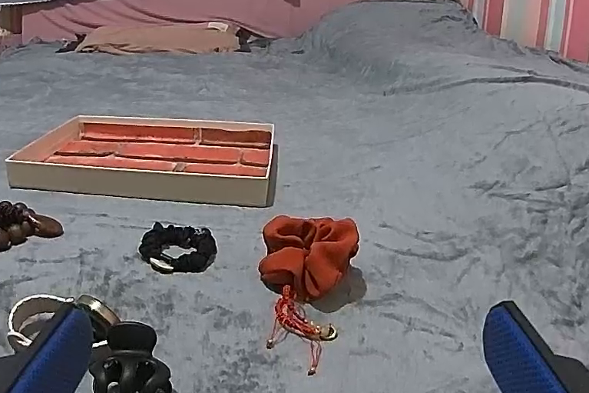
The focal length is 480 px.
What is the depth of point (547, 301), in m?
0.367
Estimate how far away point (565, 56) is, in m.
1.299
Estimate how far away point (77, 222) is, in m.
0.458
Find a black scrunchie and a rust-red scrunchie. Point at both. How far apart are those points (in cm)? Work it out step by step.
Black scrunchie: at (178, 249), depth: about 43.2 cm
Rust-red scrunchie: at (311, 257), depth: about 35.9 cm
Gap in the image plane: about 11.9 cm
Depth gap = 43.2 - 35.9 = 7.3 cm
Straight-line distance = sqrt(gap in the image plane^2 + depth gap^2) = sqrt(11.9^2 + 7.3^2) = 14.0 cm
